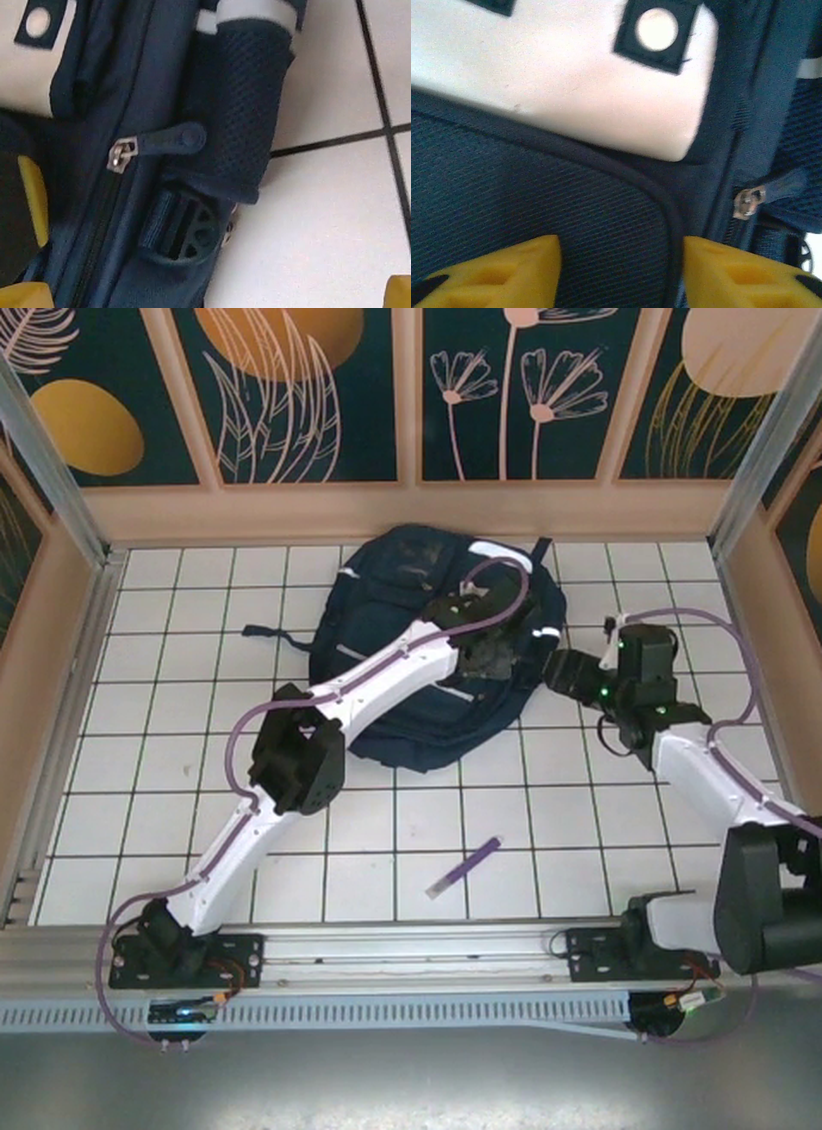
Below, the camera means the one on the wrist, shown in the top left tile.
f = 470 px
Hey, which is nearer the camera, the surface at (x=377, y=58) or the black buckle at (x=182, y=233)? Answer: black buckle at (x=182, y=233)
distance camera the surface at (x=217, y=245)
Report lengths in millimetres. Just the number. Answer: 198
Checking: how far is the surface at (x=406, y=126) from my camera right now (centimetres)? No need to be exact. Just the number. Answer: 21
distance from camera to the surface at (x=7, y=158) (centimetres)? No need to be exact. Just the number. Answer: 17
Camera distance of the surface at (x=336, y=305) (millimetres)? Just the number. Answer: 204
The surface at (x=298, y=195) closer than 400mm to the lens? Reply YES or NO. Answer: YES
